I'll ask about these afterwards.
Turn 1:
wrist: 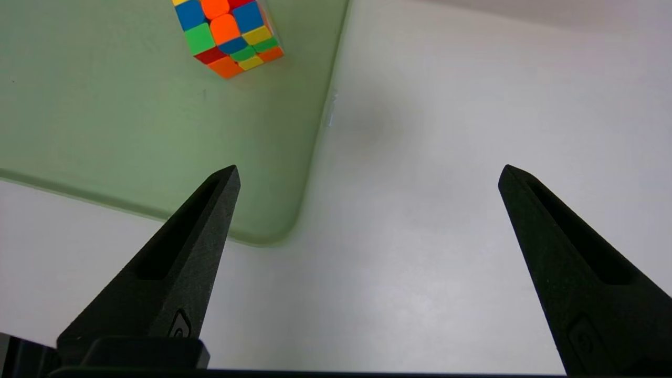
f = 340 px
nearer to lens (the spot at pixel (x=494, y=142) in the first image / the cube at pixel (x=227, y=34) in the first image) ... the cube at pixel (x=227, y=34) in the first image
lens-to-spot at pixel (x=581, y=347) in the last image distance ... 0.075 m
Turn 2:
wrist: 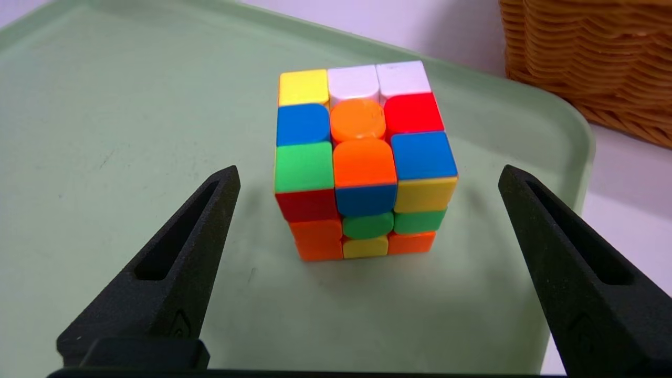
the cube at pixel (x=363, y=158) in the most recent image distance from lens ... 0.105 m
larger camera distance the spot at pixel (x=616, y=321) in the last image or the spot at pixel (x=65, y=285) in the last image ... the spot at pixel (x=65, y=285) in the last image
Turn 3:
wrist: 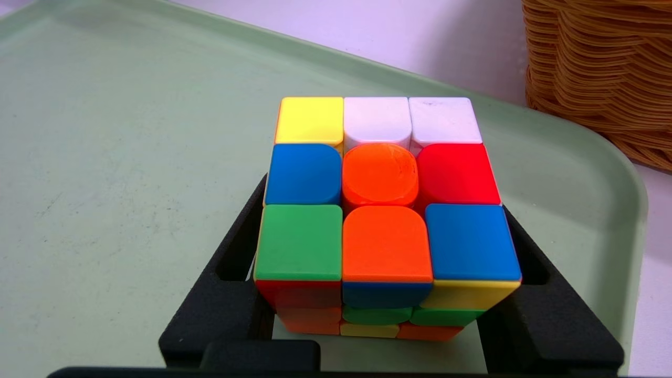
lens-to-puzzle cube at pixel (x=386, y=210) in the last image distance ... 0.077 m
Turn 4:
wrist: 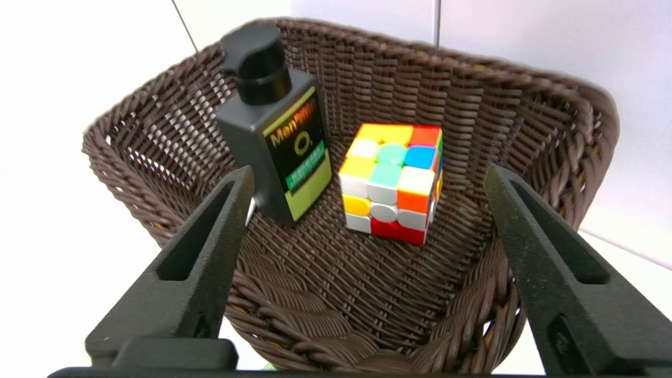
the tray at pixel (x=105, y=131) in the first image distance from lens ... 0.299 m
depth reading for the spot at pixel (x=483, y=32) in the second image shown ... 0.235 m
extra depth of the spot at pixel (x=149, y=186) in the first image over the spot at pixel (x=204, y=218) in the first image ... 0.205 m
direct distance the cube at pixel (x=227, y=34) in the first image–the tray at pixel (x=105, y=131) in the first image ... 0.158 m
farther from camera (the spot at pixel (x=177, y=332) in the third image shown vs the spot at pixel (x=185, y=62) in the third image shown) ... the spot at pixel (x=185, y=62) in the third image shown
